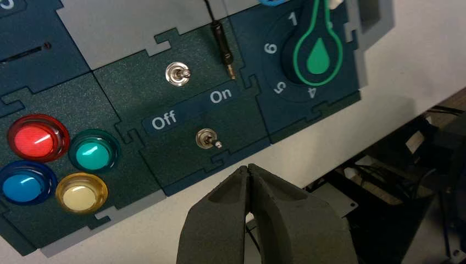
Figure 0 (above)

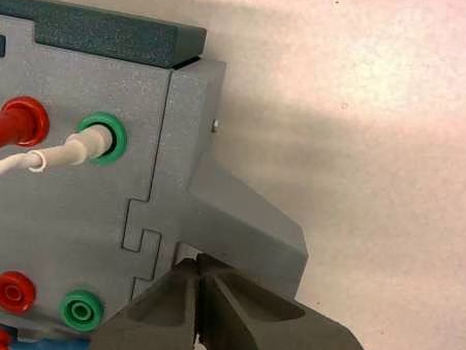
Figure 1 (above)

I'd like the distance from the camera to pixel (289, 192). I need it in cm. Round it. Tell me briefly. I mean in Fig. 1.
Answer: 21 centimeters, roughly.
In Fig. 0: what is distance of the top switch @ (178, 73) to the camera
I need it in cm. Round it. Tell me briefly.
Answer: Maybe 17 centimeters.
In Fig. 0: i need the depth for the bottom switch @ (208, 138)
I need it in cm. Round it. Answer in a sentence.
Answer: That's 19 centimeters.
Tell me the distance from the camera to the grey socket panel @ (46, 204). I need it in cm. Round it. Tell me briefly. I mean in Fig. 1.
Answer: Looks like 13 centimeters.
